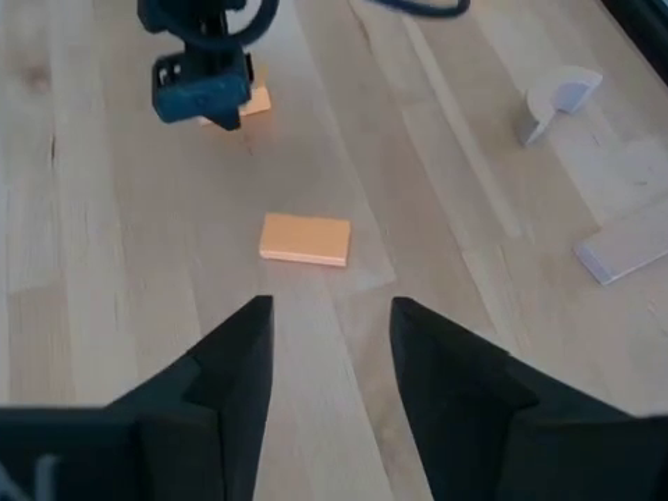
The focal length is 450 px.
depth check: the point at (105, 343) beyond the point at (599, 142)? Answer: no
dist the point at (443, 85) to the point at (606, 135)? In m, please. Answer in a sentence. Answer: It's about 0.125 metres.
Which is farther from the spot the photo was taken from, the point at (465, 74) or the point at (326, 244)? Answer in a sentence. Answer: The point at (465, 74) is further away.
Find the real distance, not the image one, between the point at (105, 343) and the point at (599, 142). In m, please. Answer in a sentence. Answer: It comes to 0.387 metres.
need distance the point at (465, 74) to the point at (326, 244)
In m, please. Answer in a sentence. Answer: The distance is about 0.191 metres.
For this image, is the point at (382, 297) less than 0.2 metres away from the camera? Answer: no
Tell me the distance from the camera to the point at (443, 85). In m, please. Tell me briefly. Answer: Looks like 0.377 metres.
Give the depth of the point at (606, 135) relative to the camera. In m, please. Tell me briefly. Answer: Approximately 0.353 metres.
